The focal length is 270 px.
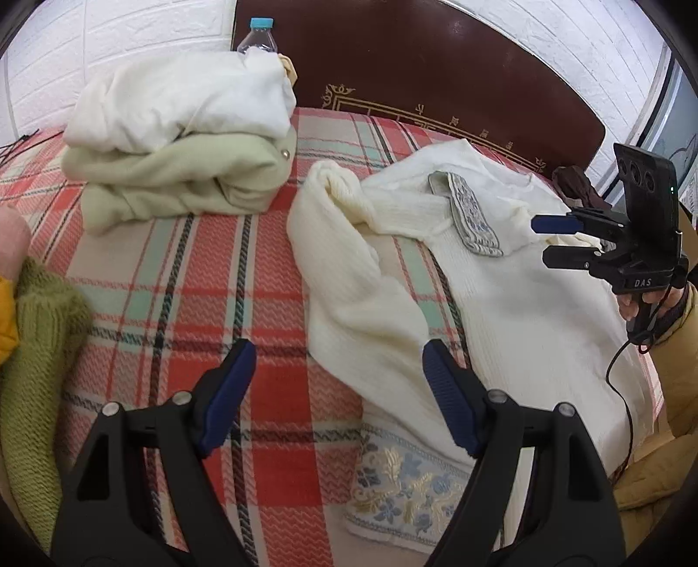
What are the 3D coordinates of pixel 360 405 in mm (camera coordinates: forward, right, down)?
(139, 12, 74)

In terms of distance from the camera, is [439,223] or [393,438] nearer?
[393,438]

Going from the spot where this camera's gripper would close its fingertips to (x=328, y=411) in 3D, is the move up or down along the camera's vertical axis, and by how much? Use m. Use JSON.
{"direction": "down", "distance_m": 0.040}

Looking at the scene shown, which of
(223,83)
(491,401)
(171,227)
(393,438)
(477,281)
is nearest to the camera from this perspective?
(491,401)

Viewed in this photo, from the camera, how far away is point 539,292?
0.224m

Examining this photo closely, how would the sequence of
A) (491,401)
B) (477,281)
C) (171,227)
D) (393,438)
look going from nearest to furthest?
(491,401) < (393,438) < (171,227) < (477,281)

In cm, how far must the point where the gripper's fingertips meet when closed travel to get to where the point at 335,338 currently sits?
2.1

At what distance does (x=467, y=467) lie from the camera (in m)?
0.115

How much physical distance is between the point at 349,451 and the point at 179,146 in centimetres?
21.0

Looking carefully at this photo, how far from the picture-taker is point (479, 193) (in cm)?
28.8

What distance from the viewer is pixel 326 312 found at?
15.7 centimetres

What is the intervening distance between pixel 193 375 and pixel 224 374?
67 millimetres

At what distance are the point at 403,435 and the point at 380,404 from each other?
2.3 centimetres

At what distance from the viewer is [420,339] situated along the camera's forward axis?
0.143 m

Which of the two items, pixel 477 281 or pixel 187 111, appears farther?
pixel 477 281

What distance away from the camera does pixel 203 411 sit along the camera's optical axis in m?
0.064

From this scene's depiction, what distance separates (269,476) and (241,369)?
0.225ft

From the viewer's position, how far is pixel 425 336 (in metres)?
0.147

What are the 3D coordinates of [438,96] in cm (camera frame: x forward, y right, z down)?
(36.5, 17.2, -30.8)

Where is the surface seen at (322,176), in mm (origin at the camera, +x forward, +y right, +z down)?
(179, -11, -69)

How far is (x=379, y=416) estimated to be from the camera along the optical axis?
0.437ft

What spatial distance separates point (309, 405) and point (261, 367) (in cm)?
3.4

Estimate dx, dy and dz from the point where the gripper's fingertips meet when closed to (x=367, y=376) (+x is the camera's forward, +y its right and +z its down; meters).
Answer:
(0.010, 0.016, 0.021)

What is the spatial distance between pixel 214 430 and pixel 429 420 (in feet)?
0.372

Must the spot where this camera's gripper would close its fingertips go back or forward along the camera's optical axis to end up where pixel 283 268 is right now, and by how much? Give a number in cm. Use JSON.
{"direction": "forward", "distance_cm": 5.3}

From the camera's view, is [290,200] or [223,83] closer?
[223,83]

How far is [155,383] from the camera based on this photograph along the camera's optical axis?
0.390 feet
